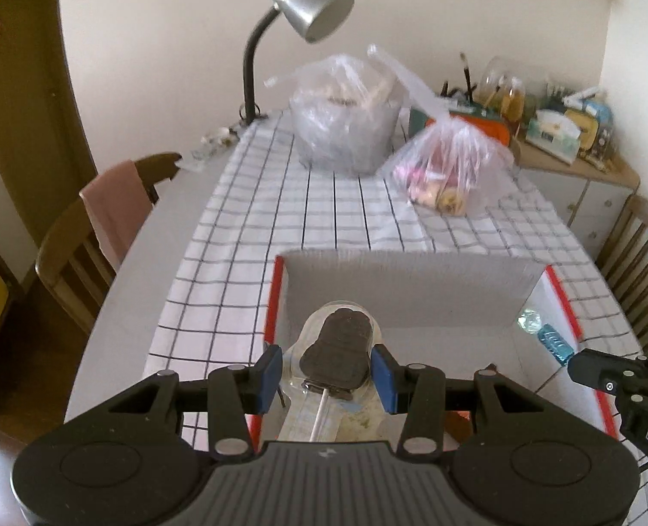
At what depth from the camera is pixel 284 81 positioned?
0.50 meters

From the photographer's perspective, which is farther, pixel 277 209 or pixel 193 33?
pixel 193 33

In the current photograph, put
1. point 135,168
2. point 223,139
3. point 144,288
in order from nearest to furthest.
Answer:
point 144,288
point 135,168
point 223,139

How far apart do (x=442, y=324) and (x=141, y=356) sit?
337mm

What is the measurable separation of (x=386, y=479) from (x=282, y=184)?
545 millimetres

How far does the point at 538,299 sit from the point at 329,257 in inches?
8.77

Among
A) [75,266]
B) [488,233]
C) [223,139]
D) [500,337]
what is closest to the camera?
[500,337]

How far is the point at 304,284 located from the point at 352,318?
0.465 ft

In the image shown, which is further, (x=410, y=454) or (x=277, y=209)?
(x=277, y=209)

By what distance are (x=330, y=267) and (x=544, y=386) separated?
0.25m

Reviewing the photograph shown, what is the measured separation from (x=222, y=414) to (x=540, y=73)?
3.773 ft

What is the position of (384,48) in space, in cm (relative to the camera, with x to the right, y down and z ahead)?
(15.9, -58.1, 71.5)

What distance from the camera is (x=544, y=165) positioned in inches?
25.18

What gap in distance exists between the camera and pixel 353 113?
49.9 centimetres

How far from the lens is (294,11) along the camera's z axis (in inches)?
17.89

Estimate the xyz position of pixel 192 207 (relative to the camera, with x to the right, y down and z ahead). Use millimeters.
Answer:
(-224, -96, 511)

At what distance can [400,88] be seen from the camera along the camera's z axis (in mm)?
516

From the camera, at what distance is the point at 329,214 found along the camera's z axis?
19.29 inches

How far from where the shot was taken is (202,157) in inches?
25.35

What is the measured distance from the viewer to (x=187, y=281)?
0.38m

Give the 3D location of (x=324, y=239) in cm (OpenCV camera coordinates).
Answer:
(0.1, -3.3, 44.9)

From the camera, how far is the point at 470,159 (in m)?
0.43

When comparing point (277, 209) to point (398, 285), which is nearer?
point (398, 285)
